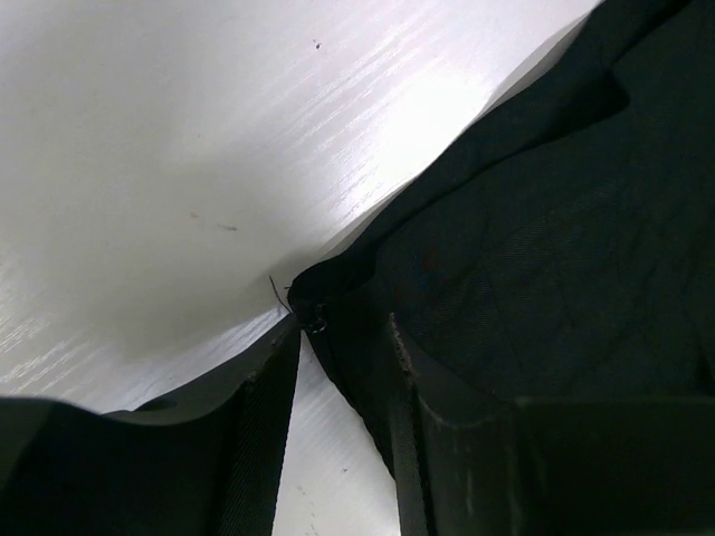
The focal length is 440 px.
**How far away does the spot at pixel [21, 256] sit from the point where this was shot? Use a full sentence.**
From where the picture was taken, the spot at pixel [21, 256] is about 116mm away.

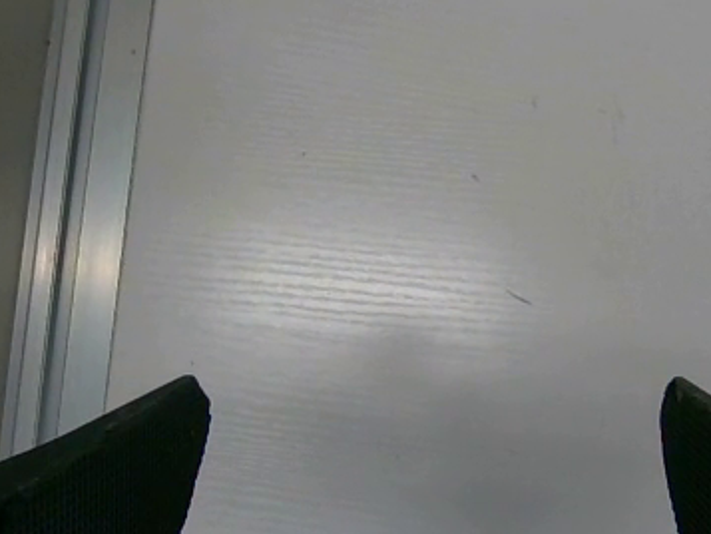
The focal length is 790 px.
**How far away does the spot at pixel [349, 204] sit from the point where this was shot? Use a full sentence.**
From where the picture was taken, the spot at pixel [349, 204] is about 353mm away.

